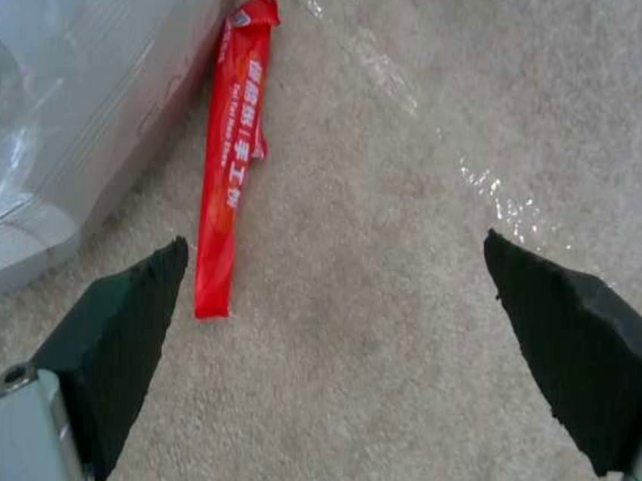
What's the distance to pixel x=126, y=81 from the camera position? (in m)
Roughly 0.209 m from the viewpoint.

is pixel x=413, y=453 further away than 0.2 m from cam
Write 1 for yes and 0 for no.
1

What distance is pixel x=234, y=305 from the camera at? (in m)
About 0.318 m from the camera.

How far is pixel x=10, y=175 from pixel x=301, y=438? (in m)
I get 0.251 m.

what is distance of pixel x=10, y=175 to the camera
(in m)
I'd say 0.188 m.

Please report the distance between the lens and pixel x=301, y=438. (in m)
Roughly 0.318 m.

